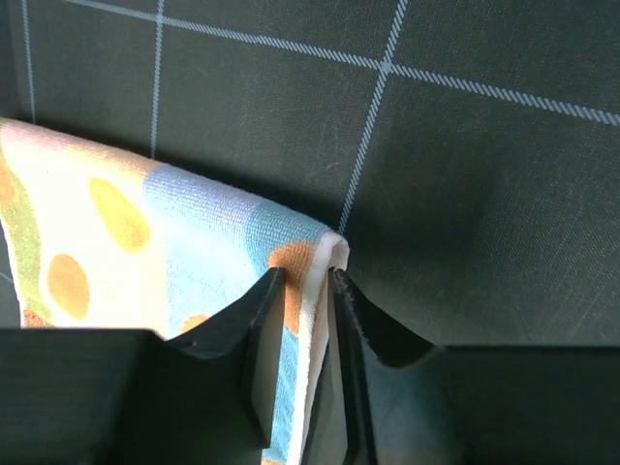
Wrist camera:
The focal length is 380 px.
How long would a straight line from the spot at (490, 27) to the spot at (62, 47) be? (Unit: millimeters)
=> 214 mm.
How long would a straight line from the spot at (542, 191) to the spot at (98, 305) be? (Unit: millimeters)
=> 249 mm.
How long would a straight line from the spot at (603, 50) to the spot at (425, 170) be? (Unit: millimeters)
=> 58 mm.
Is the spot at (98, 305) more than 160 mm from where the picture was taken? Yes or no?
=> Yes.
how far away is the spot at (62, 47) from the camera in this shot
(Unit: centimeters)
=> 20.5 cm.
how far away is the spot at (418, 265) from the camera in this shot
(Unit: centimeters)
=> 14.5 cm.
